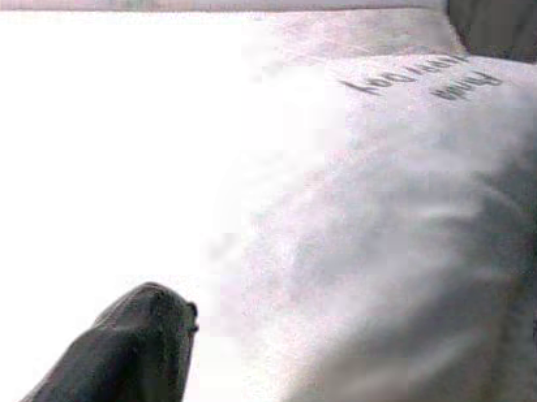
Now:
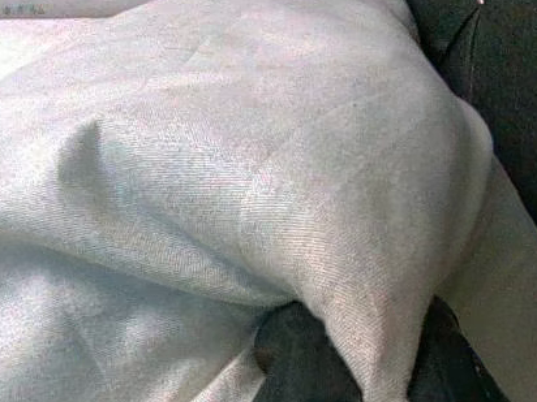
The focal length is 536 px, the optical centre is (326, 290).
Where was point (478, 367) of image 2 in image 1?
on the gripper
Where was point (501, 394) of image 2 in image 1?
on the gripper
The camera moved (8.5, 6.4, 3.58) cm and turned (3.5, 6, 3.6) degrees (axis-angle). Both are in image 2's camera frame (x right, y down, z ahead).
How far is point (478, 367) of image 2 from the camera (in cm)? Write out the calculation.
In image 1: it moves with the camera, so can't triangulate
Estimated depth: about 6.7 cm
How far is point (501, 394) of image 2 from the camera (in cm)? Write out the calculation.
In image 1: it moves with the camera, so can't triangulate
Estimated depth: about 6.6 cm
